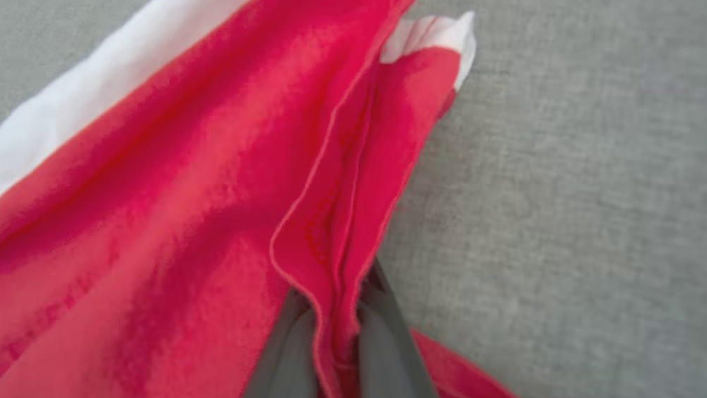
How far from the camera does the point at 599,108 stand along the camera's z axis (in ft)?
0.320

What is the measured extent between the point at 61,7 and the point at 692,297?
310mm

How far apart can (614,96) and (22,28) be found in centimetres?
31.2

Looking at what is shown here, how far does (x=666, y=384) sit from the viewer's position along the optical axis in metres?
0.077

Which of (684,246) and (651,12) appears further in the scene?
(651,12)

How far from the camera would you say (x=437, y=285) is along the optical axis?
95mm

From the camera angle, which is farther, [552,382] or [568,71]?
[568,71]

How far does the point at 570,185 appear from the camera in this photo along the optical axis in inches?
3.68

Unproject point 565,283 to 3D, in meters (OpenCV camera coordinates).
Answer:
(0.051, 0.021, 0.088)

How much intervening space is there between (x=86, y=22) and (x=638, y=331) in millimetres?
267

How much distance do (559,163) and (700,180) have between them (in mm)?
31

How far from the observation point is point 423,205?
0.334 feet

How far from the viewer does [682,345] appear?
79 millimetres

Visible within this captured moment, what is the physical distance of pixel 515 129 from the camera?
0.333ft

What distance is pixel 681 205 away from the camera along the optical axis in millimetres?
86

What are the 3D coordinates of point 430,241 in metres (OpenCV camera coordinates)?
(0.021, 0.012, 0.098)

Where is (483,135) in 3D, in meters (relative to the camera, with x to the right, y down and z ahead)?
(0.037, -0.018, 0.103)

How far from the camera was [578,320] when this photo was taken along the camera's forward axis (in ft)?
0.279

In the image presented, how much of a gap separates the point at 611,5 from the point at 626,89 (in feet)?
0.101

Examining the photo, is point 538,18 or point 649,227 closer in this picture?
point 649,227

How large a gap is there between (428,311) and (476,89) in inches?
2.60
